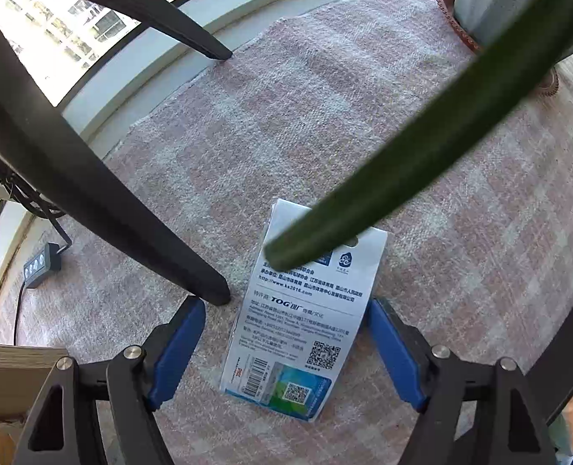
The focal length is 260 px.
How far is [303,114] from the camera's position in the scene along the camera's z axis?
0.390ft

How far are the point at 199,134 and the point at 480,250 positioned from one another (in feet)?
0.51

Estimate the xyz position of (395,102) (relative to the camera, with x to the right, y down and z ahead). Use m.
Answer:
(0.057, -0.067, 0.114)

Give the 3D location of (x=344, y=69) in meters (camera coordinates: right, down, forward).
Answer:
(0.032, -0.089, 0.119)

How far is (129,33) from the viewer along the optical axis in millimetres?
124

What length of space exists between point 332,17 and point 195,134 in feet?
0.38

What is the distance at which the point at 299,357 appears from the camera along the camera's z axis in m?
0.10

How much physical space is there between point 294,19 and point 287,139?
0.309ft

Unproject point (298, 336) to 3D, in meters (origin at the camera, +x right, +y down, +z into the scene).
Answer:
(0.005, 0.045, 0.105)

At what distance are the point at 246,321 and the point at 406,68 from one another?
158 millimetres

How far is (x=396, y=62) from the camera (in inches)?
4.59

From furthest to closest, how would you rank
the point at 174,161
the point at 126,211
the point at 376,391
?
the point at 174,161
the point at 376,391
the point at 126,211

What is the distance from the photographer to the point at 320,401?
0.331 ft

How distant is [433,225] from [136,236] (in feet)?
0.39

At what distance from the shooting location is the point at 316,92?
11.9cm

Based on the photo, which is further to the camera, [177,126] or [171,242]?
[177,126]

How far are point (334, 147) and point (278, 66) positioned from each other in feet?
0.20

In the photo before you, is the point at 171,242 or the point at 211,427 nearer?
the point at 171,242

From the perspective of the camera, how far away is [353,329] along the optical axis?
10.3 cm

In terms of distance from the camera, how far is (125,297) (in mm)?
121

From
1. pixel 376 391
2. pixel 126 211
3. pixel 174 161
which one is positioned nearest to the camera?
pixel 126 211

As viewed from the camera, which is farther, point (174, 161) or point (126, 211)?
point (174, 161)

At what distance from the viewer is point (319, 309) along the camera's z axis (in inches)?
4.15
